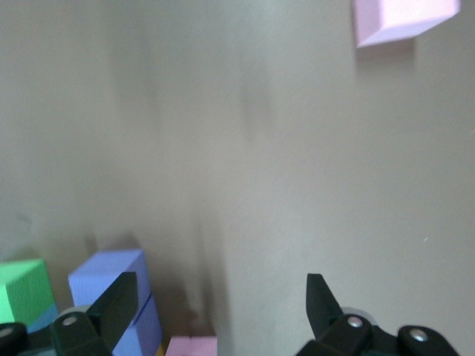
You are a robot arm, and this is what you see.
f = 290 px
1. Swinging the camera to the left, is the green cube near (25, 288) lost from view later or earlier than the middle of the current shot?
Later
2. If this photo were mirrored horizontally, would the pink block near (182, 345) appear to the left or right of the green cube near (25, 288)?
Left
